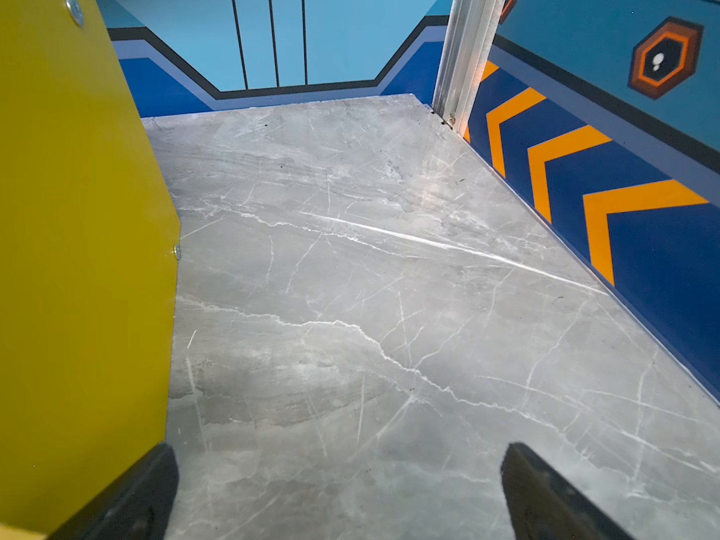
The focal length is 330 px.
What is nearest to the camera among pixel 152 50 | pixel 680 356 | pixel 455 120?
pixel 680 356

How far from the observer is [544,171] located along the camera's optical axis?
364mm

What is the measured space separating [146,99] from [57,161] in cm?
32.9

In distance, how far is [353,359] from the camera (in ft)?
0.64

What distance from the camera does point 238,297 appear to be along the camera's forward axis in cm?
21.4

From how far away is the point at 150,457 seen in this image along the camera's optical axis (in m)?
0.08

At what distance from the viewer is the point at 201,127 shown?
0.36 m

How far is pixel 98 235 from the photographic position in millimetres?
123

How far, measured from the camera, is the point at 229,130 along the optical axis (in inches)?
13.99

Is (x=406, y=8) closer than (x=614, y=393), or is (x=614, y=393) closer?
(x=614, y=393)

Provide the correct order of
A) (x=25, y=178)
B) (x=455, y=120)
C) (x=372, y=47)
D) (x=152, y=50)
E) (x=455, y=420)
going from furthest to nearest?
(x=455, y=120) → (x=372, y=47) → (x=152, y=50) → (x=455, y=420) → (x=25, y=178)

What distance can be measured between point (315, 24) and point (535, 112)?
25.5 centimetres

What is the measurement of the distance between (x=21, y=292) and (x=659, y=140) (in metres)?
0.37

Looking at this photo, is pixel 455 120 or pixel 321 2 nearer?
pixel 321 2

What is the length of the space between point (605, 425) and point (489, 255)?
119 mm

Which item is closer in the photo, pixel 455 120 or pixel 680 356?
pixel 680 356

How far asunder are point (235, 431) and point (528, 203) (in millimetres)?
369

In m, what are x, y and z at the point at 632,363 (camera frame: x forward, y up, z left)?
(0.210, -0.052, -0.161)

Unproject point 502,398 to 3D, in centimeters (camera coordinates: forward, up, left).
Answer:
(18.8, -6.6, -7.7)

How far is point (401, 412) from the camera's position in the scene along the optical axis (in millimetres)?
178

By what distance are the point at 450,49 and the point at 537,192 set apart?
7.96 inches

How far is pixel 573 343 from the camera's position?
215 mm

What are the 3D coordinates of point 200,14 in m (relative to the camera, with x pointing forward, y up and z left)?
(0.331, 0.246, 0.165)
